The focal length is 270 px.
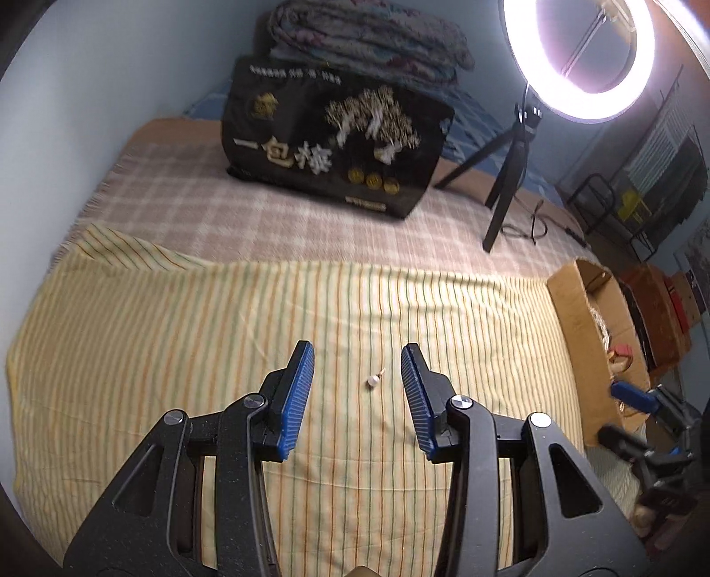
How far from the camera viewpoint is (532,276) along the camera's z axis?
0.340m

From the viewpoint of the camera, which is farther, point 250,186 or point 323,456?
point 250,186

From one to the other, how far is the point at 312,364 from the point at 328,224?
7.56 inches

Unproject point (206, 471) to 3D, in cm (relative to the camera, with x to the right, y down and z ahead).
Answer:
(-10.1, 13.0, 13.1)

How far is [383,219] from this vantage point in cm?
31.2

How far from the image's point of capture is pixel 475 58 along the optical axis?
1.023m

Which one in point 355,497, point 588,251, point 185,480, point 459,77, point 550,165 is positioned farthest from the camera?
point 550,165

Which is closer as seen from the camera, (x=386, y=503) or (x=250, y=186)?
(x=386, y=503)

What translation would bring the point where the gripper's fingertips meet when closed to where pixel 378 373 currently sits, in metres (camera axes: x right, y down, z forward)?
(0.018, 0.039, 0.076)

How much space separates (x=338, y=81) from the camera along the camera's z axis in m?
0.215

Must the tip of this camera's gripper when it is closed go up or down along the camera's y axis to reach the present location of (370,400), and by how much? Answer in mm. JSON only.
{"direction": "down", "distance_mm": 58}

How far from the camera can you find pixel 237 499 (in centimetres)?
4.0

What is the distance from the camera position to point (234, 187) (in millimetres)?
276

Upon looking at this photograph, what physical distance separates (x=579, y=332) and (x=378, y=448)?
28.7cm

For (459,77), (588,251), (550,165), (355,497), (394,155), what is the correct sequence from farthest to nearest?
(550,165), (459,77), (588,251), (394,155), (355,497)

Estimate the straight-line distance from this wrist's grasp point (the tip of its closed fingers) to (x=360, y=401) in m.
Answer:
0.085

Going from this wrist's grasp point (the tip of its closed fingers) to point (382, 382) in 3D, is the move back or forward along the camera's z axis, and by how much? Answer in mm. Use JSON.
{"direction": "forward", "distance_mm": 76}

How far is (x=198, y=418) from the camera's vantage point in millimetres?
69

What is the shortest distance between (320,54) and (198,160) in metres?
0.740

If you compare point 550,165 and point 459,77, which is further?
point 550,165

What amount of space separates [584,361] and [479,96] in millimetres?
1605

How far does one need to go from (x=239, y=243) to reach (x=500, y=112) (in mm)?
1788

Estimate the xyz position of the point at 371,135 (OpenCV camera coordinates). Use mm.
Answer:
(16, -145, 247)

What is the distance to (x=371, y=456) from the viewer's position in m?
0.171

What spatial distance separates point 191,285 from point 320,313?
0.113 m

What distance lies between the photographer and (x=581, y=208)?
1562 mm

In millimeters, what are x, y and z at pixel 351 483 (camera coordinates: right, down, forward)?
(-3, 145, 155)
